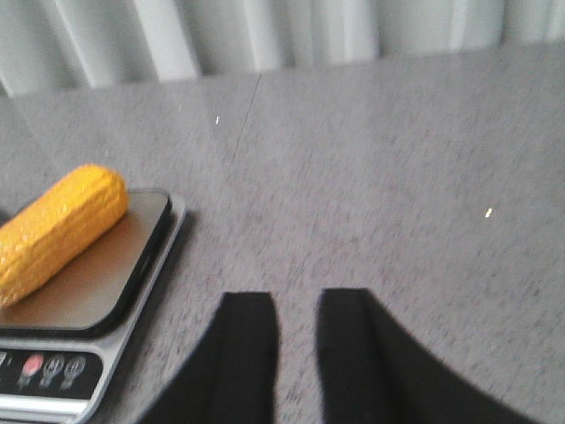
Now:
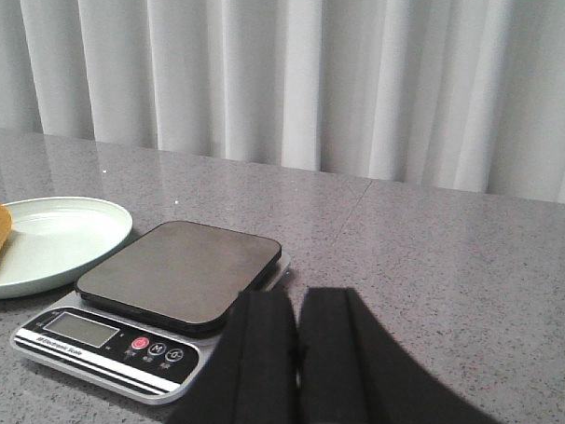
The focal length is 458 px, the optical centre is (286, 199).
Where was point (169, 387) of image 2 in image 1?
[76, 408]
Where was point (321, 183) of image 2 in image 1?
[206, 91]
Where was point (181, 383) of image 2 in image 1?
[89, 399]
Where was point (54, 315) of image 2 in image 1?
out of view
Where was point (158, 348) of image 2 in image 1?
[54, 365]
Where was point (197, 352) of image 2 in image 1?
[99, 356]
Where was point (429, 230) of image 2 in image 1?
[328, 120]
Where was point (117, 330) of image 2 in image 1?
[3, 357]
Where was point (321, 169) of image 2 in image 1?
[203, 72]
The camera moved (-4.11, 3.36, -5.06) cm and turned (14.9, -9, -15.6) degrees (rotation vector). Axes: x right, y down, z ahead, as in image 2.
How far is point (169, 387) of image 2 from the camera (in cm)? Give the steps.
Match in image 1: (76, 408)
Lens distortion: small
Corrected for the turn = (76, 408) rotated by (-14.9, 9, 15.6) degrees = (66, 486)
Disparity in x = 66 - 169 = -103 px
Pixels from centre = 66 - 286 = -220 px
Depth = (focal length × move right - pixels from centre × move ahead) / disparity = (458 × (-4.11) - (-220) × (-5.06)) / (-103) = (-1882.38 - 1113.2) / (-103) = -2995.58 / (-103) = 29.1 cm
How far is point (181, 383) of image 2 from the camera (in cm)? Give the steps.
Match in image 1: (89, 399)
Lens distortion: small
Corrected for the turn = (89, 399) rotated by (-14.9, 9, 15.6) degrees = (82, 481)
Disparity in x = 82 - 181 = -99 px
Pixels from centre = 82 - 286 = -204 px
Depth = (focal length × move right - pixels from centre × move ahead) / disparity = (458 × (-4.11) - (-204) × (-5.06)) / (-99) = (-1882.38 - 1032.24) / (-99) = -2914.62 / (-99) = 29.4 cm
